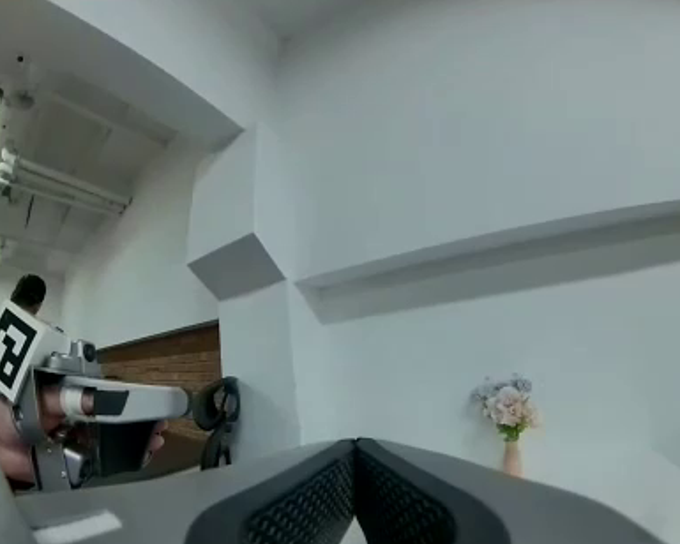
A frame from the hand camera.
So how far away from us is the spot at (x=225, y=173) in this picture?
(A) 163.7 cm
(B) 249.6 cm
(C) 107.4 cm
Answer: C
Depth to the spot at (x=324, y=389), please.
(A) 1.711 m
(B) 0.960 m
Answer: B
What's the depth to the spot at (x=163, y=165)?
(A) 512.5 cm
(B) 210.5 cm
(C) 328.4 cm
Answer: B
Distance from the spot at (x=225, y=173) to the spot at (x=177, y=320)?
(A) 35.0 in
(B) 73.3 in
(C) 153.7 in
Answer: A
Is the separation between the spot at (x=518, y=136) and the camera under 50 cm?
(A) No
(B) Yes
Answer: A
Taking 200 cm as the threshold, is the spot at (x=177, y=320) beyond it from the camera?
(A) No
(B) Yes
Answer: A
